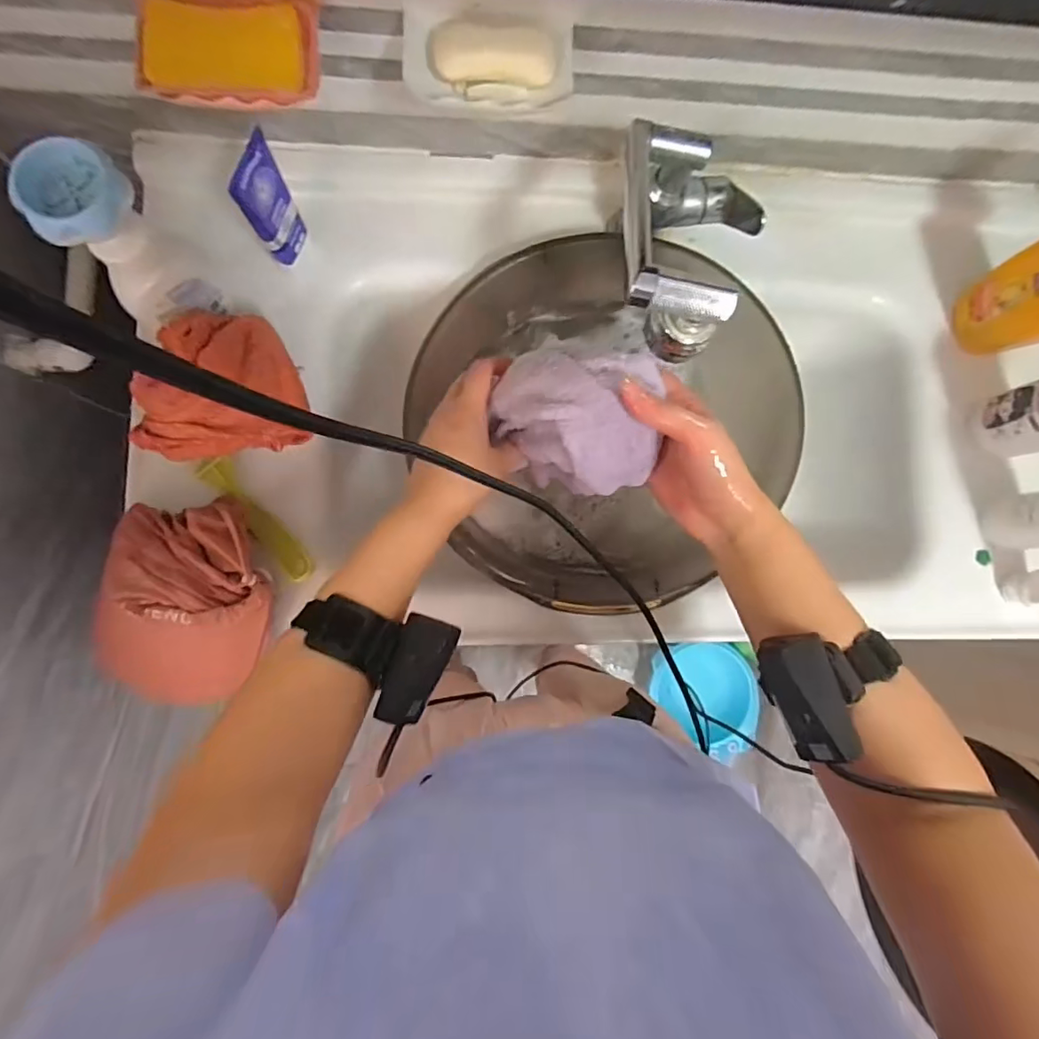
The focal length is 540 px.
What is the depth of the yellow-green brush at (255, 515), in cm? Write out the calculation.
Edges: (207, 460), (309, 575)
Real size across the view ~ 15.0 cm
Size in pixels = sqrt((309 - 207)**2 + (575 - 460)**2) = 154 px
Depth = focal length * real size / size in pixels = 540 * 15.0 / 154 = 52.6 cm
